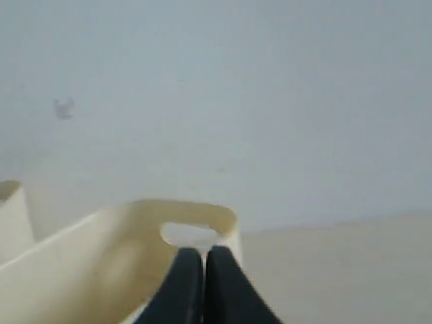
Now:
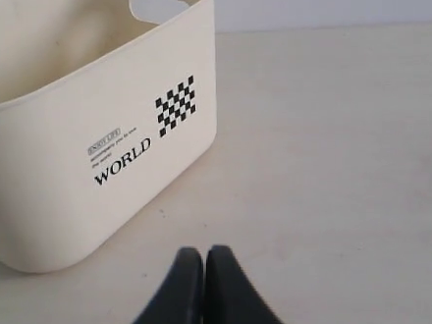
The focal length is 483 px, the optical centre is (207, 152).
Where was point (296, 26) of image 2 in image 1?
[319, 224]
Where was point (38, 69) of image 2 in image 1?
[78, 303]
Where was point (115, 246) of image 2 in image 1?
out of view
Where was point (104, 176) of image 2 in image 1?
out of view
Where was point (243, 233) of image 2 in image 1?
out of view
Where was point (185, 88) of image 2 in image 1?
hidden
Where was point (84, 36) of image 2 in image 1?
[120, 264]
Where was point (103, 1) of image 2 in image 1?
[137, 230]
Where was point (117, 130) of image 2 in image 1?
out of view
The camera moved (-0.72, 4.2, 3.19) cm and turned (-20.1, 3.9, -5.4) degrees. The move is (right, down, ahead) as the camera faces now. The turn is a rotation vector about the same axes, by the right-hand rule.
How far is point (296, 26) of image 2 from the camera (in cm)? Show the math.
Match in image 1: (319, 224)
Lens distortion: small
Corrected for the turn = (319, 224) rotated by (20.1, -3.9, 5.4) degrees = (286, 62)
Parallax in y = 62 - 26 = 36 px
Pixels from centre = 62 - 152 = -90 px
Depth = (focal length * move down - pixels from centre * move ahead) / parallax = (483 * 4.2 - (-90) * 3.19) / 36 = (2028.6 - (-287.1)) / 36 = 2315.7 / 36 = 64.3 cm
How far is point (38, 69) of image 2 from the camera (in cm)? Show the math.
Match in image 1: (78, 303)
Lens distortion: small
Corrected for the turn = (78, 303) rotated by (20.1, -3.9, 5.4) degrees = (42, 116)
Parallax in y = 116 - 69 = 47 px
Pixels from centre = 116 - 152 = -36 px
Depth = (focal length * move down - pixels from centre * move ahead) / parallax = (483 * 4.2 - (-36) * 3.19) / 47 = (2028.6 - (-114.84)) / 47 = 2143.44 / 47 = 45.6 cm
